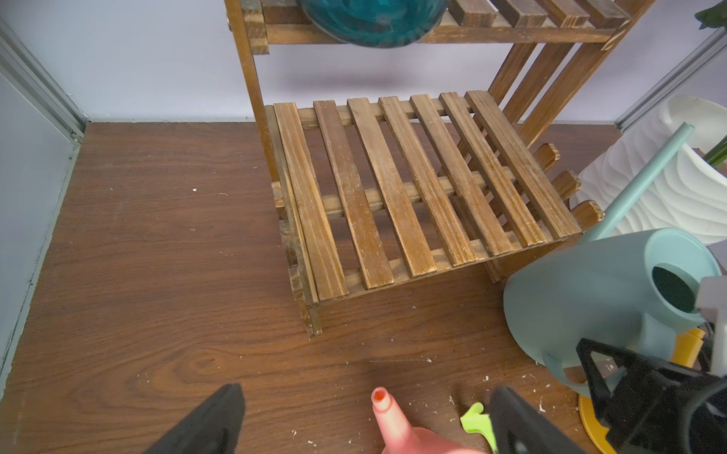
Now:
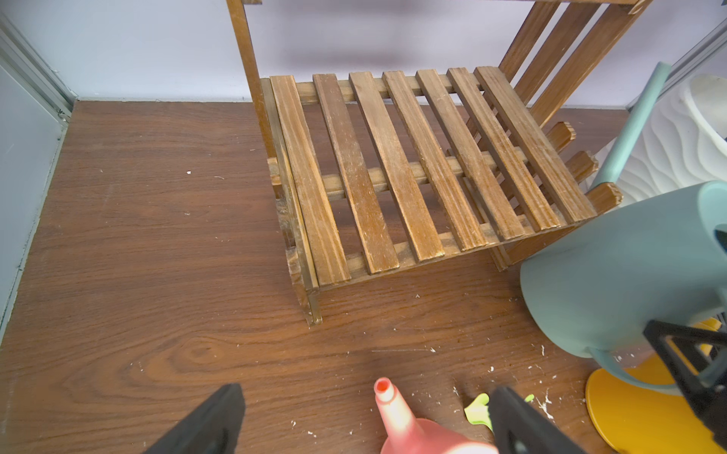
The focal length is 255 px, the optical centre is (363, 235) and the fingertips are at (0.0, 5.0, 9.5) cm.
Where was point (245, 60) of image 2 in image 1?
[252, 97]
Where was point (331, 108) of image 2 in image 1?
[331, 133]
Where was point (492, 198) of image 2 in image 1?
[481, 216]
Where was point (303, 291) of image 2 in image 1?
[304, 305]
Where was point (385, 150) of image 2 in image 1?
[381, 172]
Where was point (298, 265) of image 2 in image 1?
[299, 282]
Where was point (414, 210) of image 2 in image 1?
[408, 228]
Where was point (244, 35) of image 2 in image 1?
[253, 79]
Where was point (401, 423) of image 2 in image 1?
[397, 431]
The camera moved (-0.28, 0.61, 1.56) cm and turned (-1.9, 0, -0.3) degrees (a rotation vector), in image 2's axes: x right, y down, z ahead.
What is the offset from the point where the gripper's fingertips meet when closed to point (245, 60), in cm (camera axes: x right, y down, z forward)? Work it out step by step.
In image 1: (252, 97)
Lens distortion: small
Corrected for the turn = (252, 97) rotated by (1.9, 0, 0.3) degrees = (251, 85)
Disparity in y = 85 - 60 = 25 px
Pixels from centre = 85 - 235 = -150 px
Depth = (focal length * move down - pixels from centre * move ahead) / disparity = (255 * 0.61 - (-150) * 1.56) / 25 = (155.55 - (-234)) / 25 = 389.55 / 25 = 15.6 cm
Right of the camera: about -7.2 cm
Down from the camera: about -10.1 cm
From the fingertips = (right, down, depth) - fingertips = (-7.2, -10.1, 15.6) - (0.0, 5.0, 9.5) = (-7.2, -15.1, 6.1) cm
Would the fingertips close on that exact spot? no
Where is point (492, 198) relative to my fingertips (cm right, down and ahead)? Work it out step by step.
In image 1: (481, 216)
Lens distortion: small
Corrected for the turn = (481, 216) rotated by (1.9, 0, 0.3) degrees = (481, 208)
Disparity in x = 481 - 492 = -11 px
Pixels from centre = 481 - 363 = 118 px
Depth = (focal length * move right - pixels from centre * move ahead) / disparity = (255 * (-0.28) - 118 * 1.56) / (-11) = (-71.4 - 184.08) / (-11) = -255.48 / (-11) = 23.2 cm
Right of the camera: about 11.7 cm
Down from the camera: about -3.2 cm
From the fingertips = (right, down, depth) - fingertips = (11.7, -3.2, 23.2) - (0.0, 5.0, 9.5) = (11.7, -8.2, 13.7) cm
Would the fingertips close on that exact spot? no
